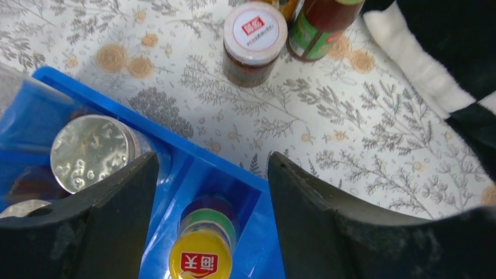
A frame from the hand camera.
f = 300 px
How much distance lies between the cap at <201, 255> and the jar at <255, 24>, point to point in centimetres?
About 21.4 cm.
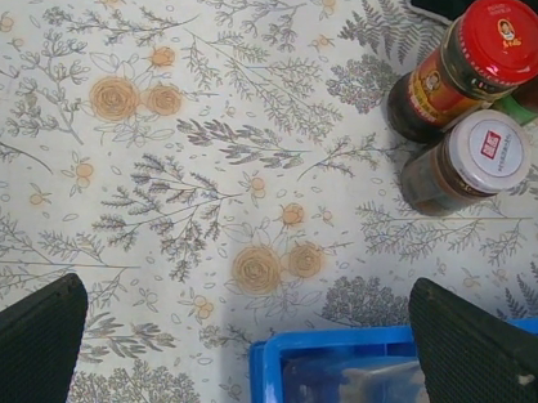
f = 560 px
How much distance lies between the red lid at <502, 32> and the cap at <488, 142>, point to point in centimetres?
About 7.6 cm.
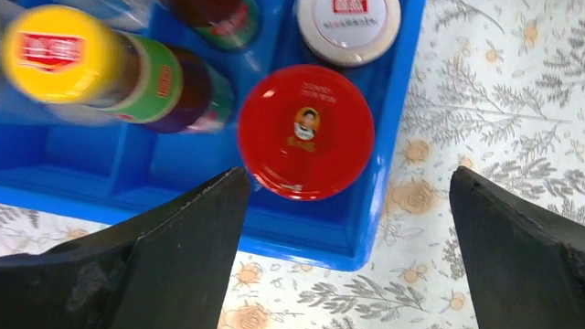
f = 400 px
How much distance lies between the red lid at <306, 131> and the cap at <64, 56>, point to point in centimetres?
About 9.9 cm.
